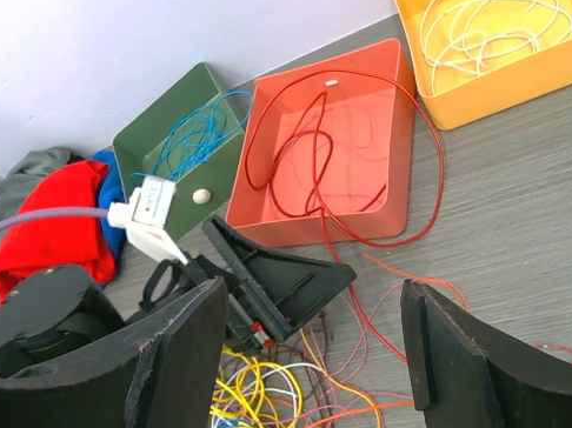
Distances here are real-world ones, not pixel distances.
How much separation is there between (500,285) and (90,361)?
1.185 ft

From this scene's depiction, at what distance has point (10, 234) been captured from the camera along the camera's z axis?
65.8 cm

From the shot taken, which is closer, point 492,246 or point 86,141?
point 492,246

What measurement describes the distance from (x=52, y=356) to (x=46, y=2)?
50.0 centimetres

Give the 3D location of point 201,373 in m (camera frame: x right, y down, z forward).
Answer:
(-0.022, 0.042, 0.120)

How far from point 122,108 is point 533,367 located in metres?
0.763

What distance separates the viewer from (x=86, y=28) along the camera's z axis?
2.057 ft

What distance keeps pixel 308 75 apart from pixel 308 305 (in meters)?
0.305

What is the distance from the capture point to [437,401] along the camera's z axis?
4.28 inches

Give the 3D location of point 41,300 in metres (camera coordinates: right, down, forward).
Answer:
(-0.140, 0.050, 0.273)

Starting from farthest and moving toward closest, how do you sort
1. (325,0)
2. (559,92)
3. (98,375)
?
(325,0) → (559,92) → (98,375)

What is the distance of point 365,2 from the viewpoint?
22.84 inches

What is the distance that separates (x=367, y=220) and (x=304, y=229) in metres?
0.072

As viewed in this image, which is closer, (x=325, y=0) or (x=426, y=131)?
(x=426, y=131)

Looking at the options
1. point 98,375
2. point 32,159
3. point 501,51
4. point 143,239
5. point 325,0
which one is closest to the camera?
point 98,375

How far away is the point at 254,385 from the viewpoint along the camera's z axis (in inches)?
17.64

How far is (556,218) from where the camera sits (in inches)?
14.58

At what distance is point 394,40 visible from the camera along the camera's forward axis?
480mm

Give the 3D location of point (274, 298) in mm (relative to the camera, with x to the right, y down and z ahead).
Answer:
(-8, 61, 331)

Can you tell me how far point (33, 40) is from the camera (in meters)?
0.646

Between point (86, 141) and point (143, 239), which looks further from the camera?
point (86, 141)

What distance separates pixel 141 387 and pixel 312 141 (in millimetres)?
499

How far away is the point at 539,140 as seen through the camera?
1.345 feet
